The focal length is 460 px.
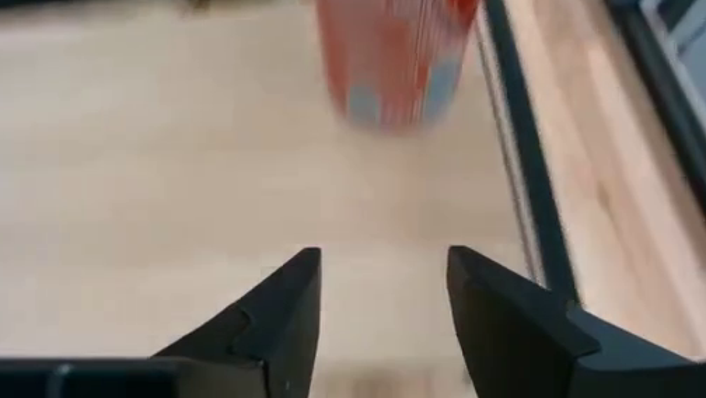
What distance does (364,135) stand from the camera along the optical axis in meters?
0.23

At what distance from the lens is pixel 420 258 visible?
20.3cm

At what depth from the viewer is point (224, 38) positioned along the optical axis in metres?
0.26

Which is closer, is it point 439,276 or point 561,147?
point 439,276

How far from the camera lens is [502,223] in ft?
0.68

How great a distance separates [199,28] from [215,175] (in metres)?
0.10

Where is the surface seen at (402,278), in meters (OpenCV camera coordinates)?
(0.022, 0.034, 0.200)

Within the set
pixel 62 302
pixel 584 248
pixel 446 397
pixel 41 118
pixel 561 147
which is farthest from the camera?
pixel 561 147

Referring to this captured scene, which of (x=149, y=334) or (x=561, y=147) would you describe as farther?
(x=561, y=147)

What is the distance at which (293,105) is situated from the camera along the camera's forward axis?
239mm

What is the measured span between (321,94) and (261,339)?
193 millimetres

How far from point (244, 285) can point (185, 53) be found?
142 millimetres

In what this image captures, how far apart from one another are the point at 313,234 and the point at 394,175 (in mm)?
48

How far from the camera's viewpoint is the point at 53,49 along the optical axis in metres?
0.26

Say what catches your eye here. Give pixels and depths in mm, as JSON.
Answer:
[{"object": "light wooden shelf", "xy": [114, 168], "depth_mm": 228}]

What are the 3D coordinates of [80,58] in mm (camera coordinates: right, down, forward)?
(-160, -82, 258)

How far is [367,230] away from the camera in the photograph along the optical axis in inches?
8.22

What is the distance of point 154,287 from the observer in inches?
7.98
